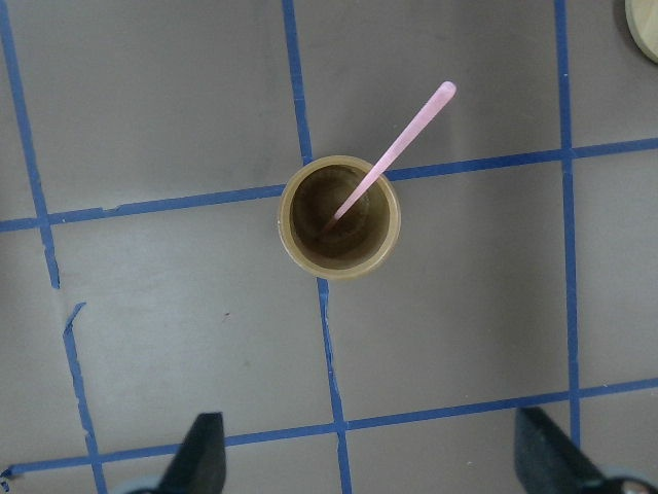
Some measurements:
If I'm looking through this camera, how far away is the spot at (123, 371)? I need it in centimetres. 45.9
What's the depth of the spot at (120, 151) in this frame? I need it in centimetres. 42.4
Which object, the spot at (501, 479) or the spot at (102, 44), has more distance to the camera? spot at (501, 479)
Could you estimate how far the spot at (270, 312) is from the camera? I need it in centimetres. 45.4
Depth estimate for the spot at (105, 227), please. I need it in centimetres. 43.5
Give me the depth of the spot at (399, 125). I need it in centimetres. 42.9
